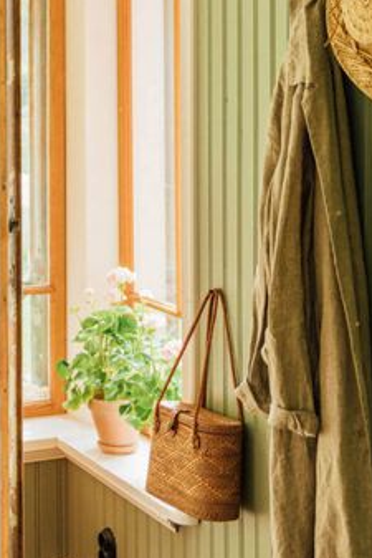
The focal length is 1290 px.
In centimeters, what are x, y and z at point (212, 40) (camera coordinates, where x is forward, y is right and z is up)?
(302, 6, 56)

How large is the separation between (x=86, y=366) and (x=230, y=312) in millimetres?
796

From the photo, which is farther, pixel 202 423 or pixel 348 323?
pixel 202 423

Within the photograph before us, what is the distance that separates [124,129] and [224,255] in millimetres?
1023

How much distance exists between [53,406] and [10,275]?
1048 millimetres

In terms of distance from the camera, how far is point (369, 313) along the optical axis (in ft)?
8.34

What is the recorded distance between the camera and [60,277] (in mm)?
4076

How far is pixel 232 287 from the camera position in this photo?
9.85 feet

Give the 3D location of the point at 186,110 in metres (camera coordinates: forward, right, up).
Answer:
(3.14, 0.00, 0.41)

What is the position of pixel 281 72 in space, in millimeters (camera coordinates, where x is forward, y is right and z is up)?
(2616, 195, 420)

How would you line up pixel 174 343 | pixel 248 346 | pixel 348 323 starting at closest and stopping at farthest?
pixel 348 323
pixel 248 346
pixel 174 343

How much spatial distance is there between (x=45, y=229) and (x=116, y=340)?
1.89 ft

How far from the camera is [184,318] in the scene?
3.21 meters

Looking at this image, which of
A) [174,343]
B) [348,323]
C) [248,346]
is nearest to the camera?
[348,323]

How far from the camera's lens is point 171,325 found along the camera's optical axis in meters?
3.79

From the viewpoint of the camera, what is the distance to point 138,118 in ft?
12.8

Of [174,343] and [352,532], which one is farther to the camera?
[174,343]

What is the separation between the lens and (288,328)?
2538mm

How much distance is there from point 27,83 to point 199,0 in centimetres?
107

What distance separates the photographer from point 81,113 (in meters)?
3.93

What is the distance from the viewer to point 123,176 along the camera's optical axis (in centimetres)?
396

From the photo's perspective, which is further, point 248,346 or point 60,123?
point 60,123

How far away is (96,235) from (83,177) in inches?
7.2
